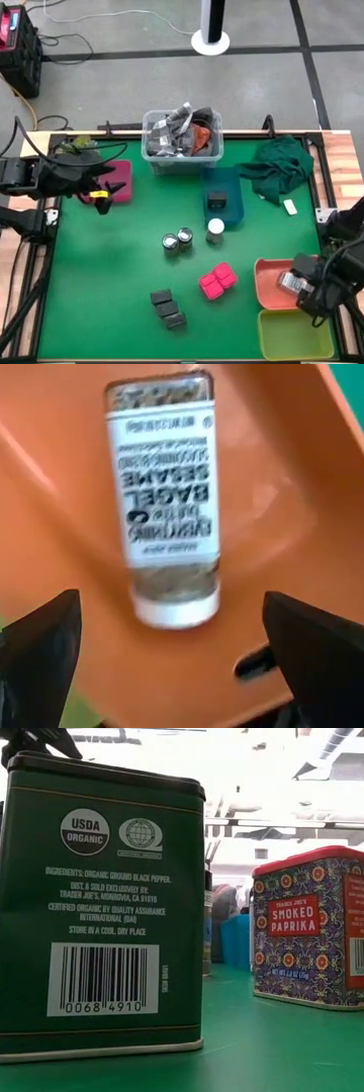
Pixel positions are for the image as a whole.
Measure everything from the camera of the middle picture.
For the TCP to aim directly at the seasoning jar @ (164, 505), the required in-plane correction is 0 inches to the left and 1 inch up.
